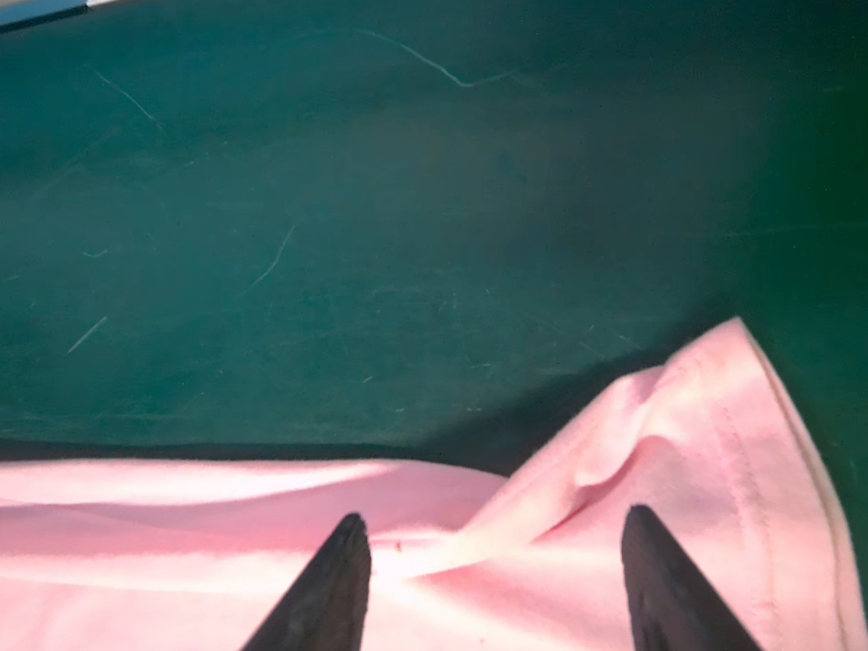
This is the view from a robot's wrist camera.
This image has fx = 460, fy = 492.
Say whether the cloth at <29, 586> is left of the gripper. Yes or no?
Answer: yes
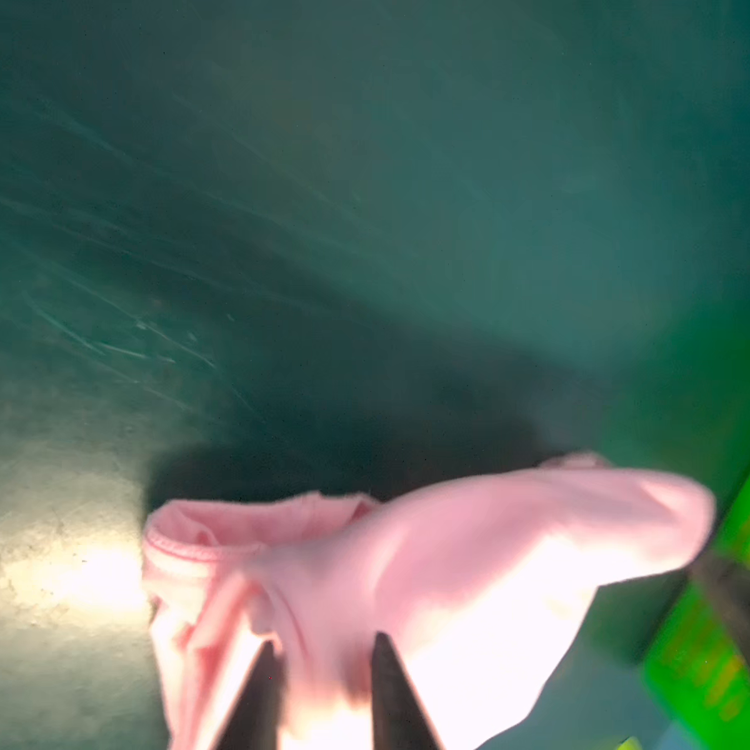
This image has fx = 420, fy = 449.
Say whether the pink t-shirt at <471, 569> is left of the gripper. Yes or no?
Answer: no
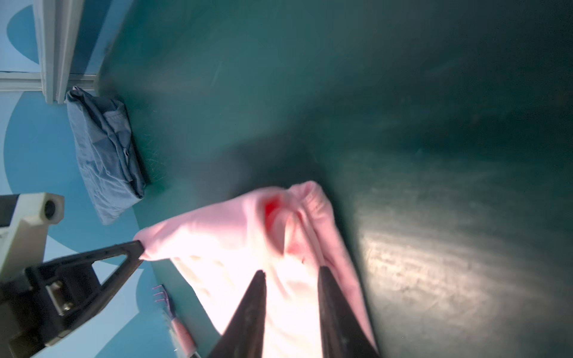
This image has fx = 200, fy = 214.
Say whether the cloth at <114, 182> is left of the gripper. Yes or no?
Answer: yes
